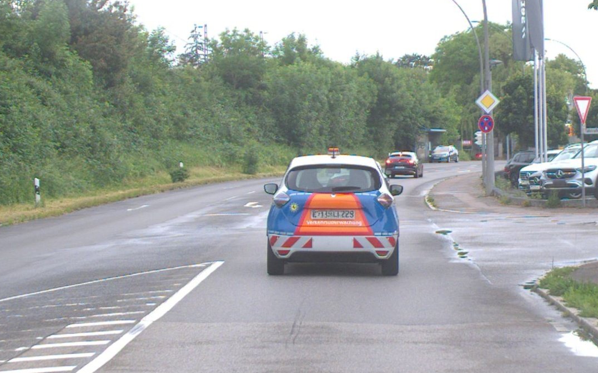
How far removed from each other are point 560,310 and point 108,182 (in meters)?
52.2

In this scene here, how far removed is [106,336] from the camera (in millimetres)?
15951

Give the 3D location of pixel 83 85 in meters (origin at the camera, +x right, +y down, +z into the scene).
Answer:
(-8.53, -3.97, 75.52)

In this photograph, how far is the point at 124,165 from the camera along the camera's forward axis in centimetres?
7437

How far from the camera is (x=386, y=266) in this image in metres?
25.4

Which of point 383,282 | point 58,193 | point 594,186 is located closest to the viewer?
point 383,282

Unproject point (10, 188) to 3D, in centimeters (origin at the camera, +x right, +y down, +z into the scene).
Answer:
(-863, 4, 5718)

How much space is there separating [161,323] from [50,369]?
364 centimetres

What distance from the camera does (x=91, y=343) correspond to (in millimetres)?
15414

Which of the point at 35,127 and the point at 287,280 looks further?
the point at 35,127

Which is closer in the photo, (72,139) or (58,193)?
(58,193)

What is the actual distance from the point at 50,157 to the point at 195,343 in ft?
165

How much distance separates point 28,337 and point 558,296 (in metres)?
6.31

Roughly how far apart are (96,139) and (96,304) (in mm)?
53570

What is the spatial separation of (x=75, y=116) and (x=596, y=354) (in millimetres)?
58172

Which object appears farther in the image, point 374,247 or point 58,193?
point 58,193

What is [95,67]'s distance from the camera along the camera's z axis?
7740 centimetres

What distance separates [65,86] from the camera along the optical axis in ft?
239

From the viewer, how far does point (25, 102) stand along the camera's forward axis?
64.1m

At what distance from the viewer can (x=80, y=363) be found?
45.7ft

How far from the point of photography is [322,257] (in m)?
23.6

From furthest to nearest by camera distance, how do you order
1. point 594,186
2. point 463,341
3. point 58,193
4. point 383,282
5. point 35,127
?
1. point 35,127
2. point 58,193
3. point 594,186
4. point 383,282
5. point 463,341

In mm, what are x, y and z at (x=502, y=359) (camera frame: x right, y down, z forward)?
(1518, 1283, 14127)
